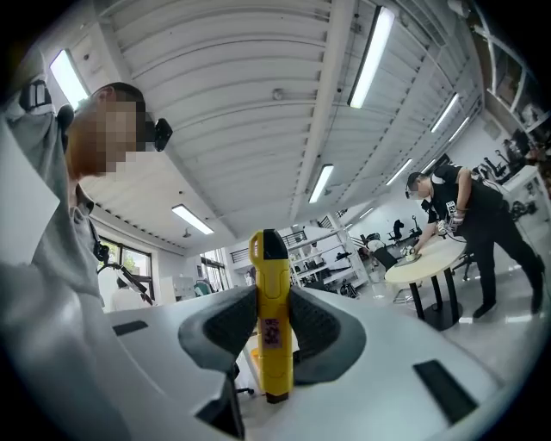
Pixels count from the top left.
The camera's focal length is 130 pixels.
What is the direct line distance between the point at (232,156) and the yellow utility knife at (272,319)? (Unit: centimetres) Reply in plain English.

In the real scene, the point at (232,156) and the yellow utility knife at (272,319) are separated by 185.0 cm, point to point.

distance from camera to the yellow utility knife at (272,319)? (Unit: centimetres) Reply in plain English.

The yellow utility knife at (272,319) appears at a camera distance of 8.5 cm.

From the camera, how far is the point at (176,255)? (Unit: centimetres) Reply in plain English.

The point at (176,255) appears at a camera distance of 319.3 cm.

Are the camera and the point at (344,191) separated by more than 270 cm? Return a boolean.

True

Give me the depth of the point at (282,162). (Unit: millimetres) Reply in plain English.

The point at (282,162) lies at roughly 1966 mm from the camera.

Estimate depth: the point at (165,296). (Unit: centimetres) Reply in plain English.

From the lens, the point at (165,296) is about 208.2 cm away.

